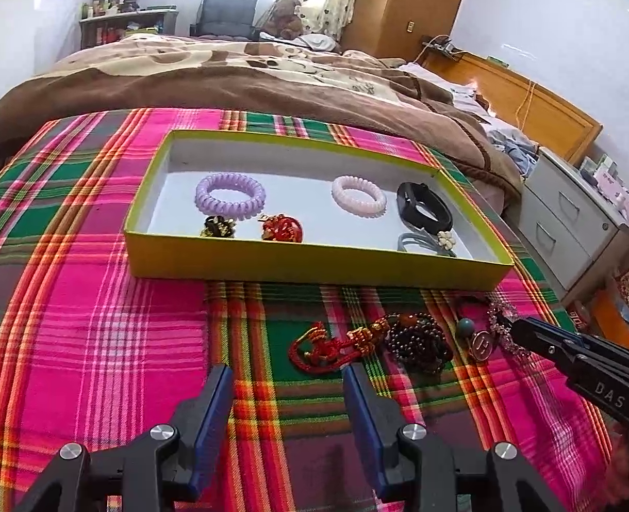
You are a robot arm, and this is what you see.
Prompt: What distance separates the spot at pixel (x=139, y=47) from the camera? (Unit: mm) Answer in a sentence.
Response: The depth of the spot at pixel (x=139, y=47) is 859mm.

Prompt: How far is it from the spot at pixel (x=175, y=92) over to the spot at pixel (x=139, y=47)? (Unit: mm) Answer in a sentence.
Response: The spot at pixel (x=175, y=92) and the spot at pixel (x=139, y=47) sit about 575mm from each other.

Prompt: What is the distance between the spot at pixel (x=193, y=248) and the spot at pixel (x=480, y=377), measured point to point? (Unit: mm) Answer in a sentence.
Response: From the spot at pixel (x=193, y=248) to the spot at pixel (x=480, y=377) it is 191mm.

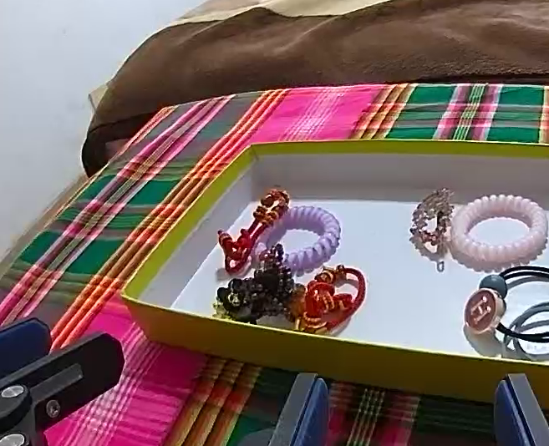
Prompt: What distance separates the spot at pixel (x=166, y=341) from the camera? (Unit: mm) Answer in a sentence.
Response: The depth of the spot at pixel (x=166, y=341) is 263mm.

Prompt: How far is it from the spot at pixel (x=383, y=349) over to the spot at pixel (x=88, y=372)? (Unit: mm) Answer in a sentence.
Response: The spot at pixel (x=383, y=349) and the spot at pixel (x=88, y=372) sit about 105mm from each other.

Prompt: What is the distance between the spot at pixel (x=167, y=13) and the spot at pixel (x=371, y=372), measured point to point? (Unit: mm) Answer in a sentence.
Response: From the spot at pixel (x=167, y=13) to the spot at pixel (x=371, y=372) it is 2033mm.

